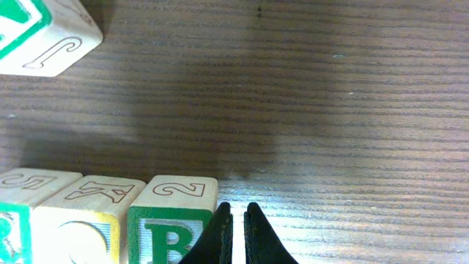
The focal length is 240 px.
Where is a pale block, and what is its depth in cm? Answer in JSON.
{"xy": [80, 217], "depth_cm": 8.2}
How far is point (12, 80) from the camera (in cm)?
10.1
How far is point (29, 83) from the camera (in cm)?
10.1
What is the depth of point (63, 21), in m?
0.075
